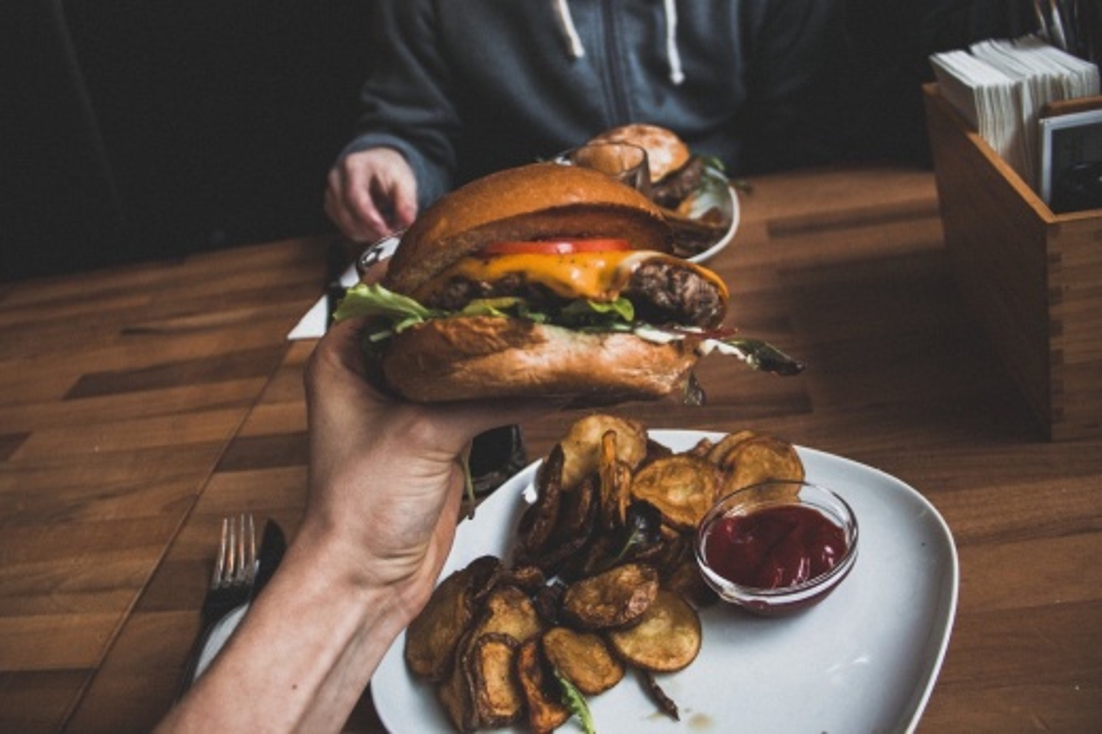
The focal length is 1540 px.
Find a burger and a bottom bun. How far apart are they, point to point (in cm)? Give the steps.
Burger: pixel (539, 295), depth ≈ 54.1 cm
Bottom bun: pixel (530, 363), depth ≈ 52.5 cm
Difference across the image ≈ 2.4 cm
Depth difference = 54.1 - 52.5 = 1.6 cm
Straight-line distance = √(difference across the image² + depth difference²) = √(2.4² + 1.6²) = 2.9 cm
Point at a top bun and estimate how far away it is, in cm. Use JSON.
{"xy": [524, 219], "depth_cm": 53.9}
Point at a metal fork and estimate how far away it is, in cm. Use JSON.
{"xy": [225, 584], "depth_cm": 60.4}
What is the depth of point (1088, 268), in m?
0.576
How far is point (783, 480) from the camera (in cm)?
57.7
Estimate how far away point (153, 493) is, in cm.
73.0
